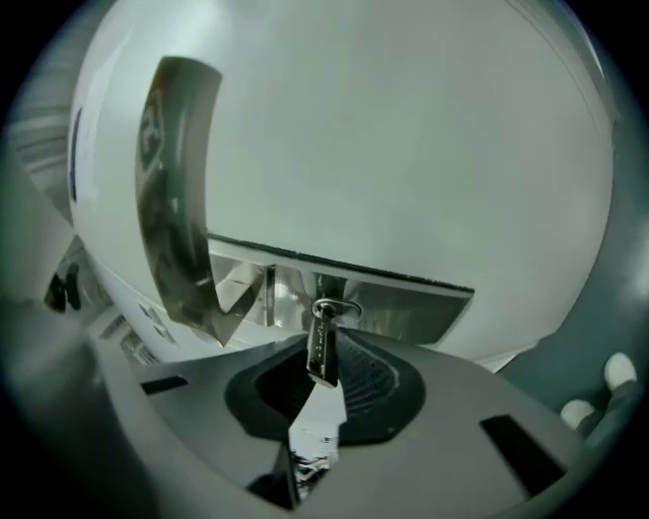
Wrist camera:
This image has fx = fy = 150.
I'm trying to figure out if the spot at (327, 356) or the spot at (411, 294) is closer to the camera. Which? the spot at (327, 356)
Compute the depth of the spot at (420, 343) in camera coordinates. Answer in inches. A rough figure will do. 6 inches
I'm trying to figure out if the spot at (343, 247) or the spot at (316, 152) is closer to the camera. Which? the spot at (316, 152)
